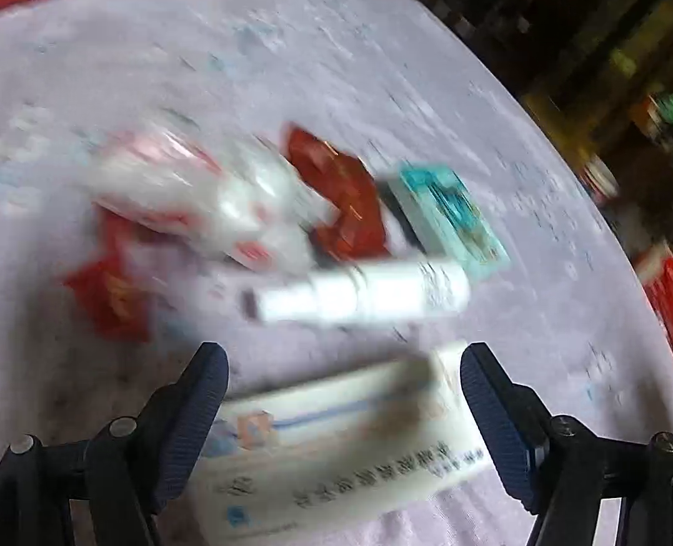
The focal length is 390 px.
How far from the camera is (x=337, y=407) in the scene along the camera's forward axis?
0.13m

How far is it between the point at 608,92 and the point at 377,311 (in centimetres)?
211.7

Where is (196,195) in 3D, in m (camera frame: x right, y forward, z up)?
(-0.041, 0.106, 0.022)

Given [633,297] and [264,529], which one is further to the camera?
[633,297]

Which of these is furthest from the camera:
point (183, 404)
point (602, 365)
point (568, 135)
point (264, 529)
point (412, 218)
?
point (568, 135)

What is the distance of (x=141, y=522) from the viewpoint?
0.05 meters

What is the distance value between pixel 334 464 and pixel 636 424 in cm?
27.3

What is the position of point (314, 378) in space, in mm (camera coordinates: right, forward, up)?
(-9, 156, -44)

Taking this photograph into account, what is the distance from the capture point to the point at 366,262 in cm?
16.6

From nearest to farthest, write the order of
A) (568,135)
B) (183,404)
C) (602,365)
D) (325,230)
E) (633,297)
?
(183,404)
(325,230)
(602,365)
(633,297)
(568,135)

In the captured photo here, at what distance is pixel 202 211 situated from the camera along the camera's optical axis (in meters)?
0.11

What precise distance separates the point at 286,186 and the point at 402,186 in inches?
4.25

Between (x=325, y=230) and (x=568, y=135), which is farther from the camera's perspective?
(x=568, y=135)

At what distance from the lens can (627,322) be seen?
0.29 metres

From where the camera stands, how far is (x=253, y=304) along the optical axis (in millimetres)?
162

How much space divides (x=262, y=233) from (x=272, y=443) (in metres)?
0.07

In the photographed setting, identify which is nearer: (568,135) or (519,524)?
(519,524)

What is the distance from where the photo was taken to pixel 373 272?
0.16 meters

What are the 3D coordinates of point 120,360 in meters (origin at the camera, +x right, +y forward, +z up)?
(-0.081, 0.126, -0.034)

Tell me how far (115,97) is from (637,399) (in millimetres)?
445

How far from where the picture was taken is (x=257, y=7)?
319mm

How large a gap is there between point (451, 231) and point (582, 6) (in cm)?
348.1

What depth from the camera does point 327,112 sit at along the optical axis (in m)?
0.26
